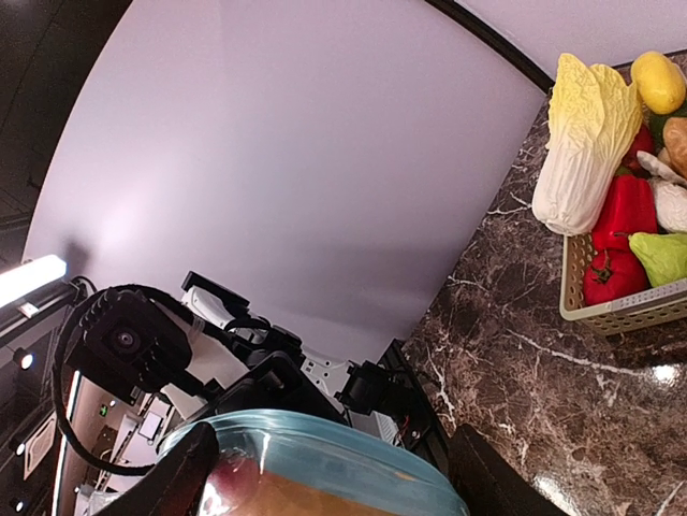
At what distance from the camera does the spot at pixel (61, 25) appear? The camera is 2031 millimeters from the spot at pixel (61, 25).
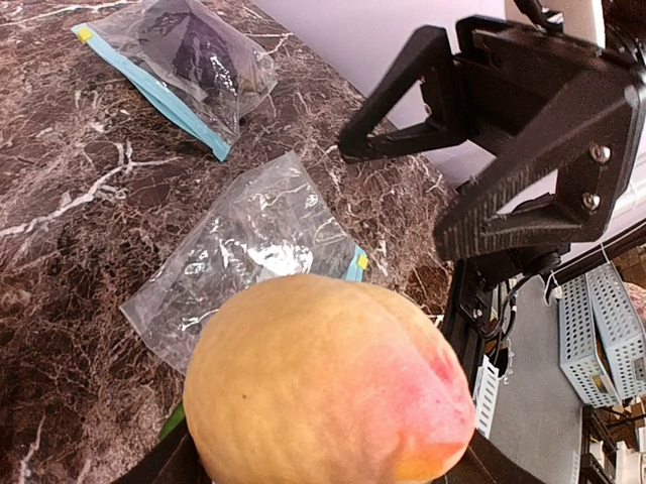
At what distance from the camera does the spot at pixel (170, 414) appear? The camera is 181 millimeters from the spot at pixel (170, 414).
